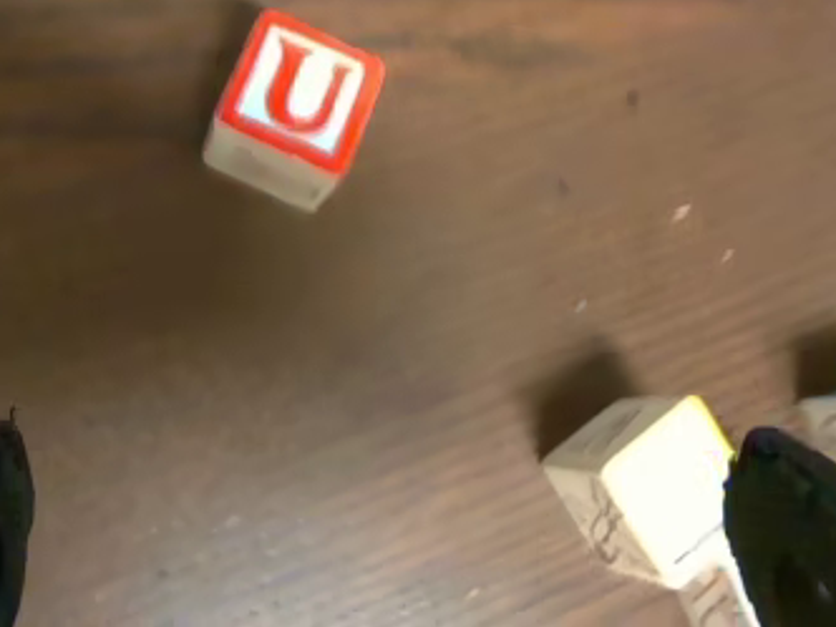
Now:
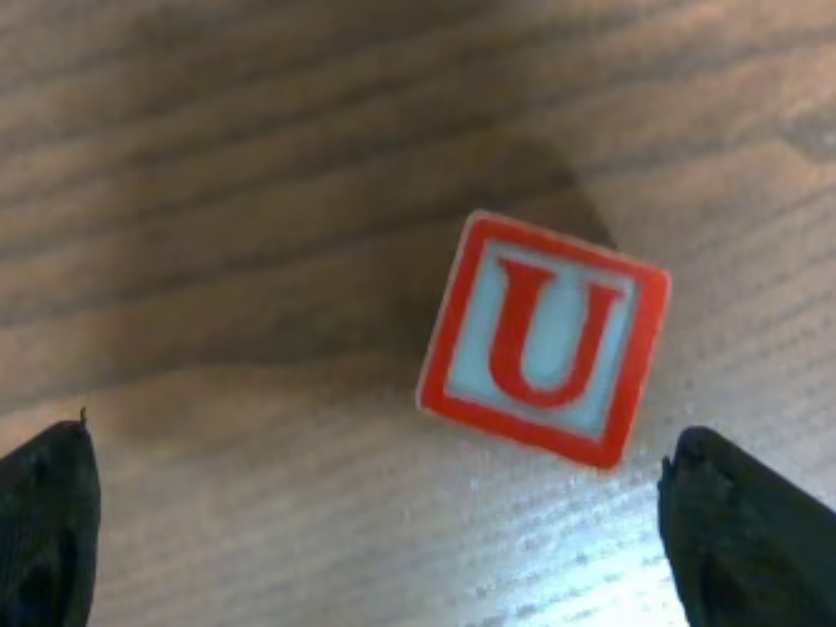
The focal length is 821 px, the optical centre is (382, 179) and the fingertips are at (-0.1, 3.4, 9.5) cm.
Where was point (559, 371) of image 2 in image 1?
[311, 112]
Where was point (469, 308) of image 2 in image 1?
[256, 64]
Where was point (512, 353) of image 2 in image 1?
[282, 96]
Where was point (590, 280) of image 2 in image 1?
[335, 59]
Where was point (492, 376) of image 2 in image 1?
[267, 108]
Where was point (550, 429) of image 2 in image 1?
[301, 144]
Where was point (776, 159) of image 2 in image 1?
[444, 59]
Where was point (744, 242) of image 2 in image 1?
[420, 103]
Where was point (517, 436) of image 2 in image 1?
[279, 146]
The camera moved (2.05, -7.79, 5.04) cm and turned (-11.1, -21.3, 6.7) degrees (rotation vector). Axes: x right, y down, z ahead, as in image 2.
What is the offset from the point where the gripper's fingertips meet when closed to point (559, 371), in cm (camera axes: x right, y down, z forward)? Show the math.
Match in image 1: (311, 112)
Lens distortion: small
With the camera's turn undone = (311, 112) rotated by (11.1, 21.3, -6.7) degrees = (608, -69)
Disparity in y = -69 - 371 = -440 px
Pixels from centre = -69 - 179 = -248 px
Depth = (focal length * move down - pixels from centre * move ahead) / disparity = (821 * (-7.79) - (-248) * 5.04) / (-440) = (-6395.59 - (-1249.92)) / (-440) = -5145.67 / (-440) = 11.7 cm
Right of the camera = (x - centre x) * depth / focal length = (559 - 382) * 11.7 / 821 = 2.5 cm
Down from the camera = (y - centre y) * depth / focal length = (371 - 179) * 11.7 / 821 = 2.7 cm
Offset = (right, down, depth) - fingertips = (2.5, 2.7, 11.7) - (-0.1, 3.4, 9.5) = (2.6, -0.7, 2.2) cm
Is that point where the fingertips would close? no
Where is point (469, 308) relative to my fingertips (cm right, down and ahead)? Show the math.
Match in image 1: (256, 64)
Lens distortion: small
With the camera's turn undone = (256, 64) rotated by (11.1, 21.3, -6.7) degrees = (543, -110)
Disparity in y = -110 - 308 = -418 px
Pixels from centre = -110 - 179 = -289 px
Depth = (focal length * move down - pixels from centre * move ahead) / disparity = (821 * (-7.79) - (-289) * 5.04) / (-418) = (-6395.59 - (-1456.56)) / (-418) = -4939.03 / (-418) = 11.8 cm
Right of the camera = (x - centre x) * depth / focal length = (469 - 382) * 11.8 / 821 = 1.3 cm
Down from the camera = (y - centre y) * depth / focal length = (308 - 179) * 11.8 / 821 = 1.9 cm
Offset = (right, down, depth) - fingertips = (1.3, 1.9, 11.8) - (-0.1, 3.4, 9.5) = (1.4, -1.5, 2.3) cm
Is that point where the fingertips would close? no
